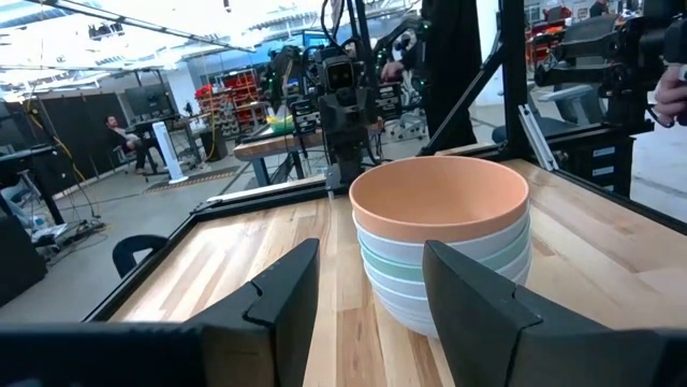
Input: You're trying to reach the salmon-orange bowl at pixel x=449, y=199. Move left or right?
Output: right
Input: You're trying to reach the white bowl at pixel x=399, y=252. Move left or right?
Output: right
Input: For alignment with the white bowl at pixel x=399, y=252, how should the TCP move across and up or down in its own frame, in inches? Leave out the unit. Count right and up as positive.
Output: 1.2, -2.9
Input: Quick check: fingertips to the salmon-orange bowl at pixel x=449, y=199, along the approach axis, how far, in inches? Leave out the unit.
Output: 9.6
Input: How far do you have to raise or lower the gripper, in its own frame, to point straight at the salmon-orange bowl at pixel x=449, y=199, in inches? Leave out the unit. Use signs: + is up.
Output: -2.8
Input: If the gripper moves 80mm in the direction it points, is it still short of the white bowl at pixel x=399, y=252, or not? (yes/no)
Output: yes
